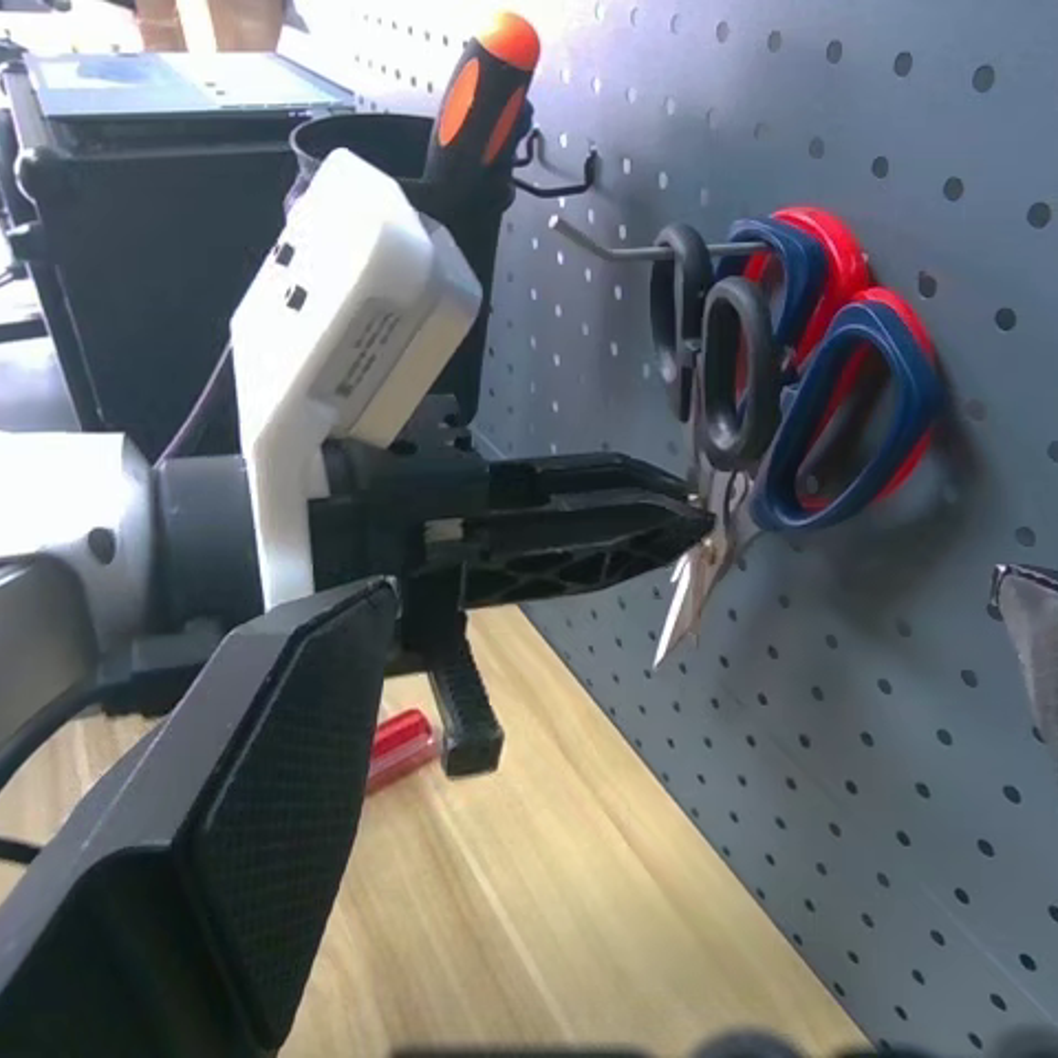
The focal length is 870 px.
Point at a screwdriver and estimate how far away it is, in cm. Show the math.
Location: (486, 93)
Edges: (447, 90), (519, 112)
Apparent size = √((519 − 447)² + (112 − 90)²) = 75 px
Actual size ≈ 2.4 cm
Distance = focal length × actual size / apparent size = 870 × 2.4 / 75 = 27.8 cm
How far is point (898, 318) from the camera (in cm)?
21.9
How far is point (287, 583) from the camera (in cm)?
17.9
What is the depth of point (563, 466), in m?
0.242
